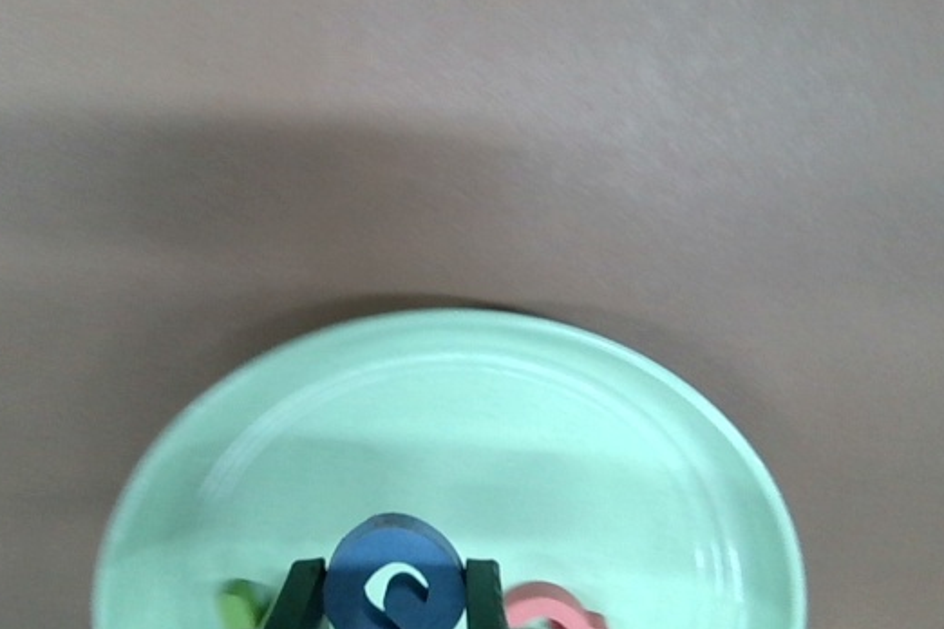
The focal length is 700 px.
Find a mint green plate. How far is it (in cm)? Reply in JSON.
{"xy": [566, 461], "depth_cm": 20.5}
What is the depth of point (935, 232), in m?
0.190
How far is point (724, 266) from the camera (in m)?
0.193
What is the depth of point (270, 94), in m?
0.182
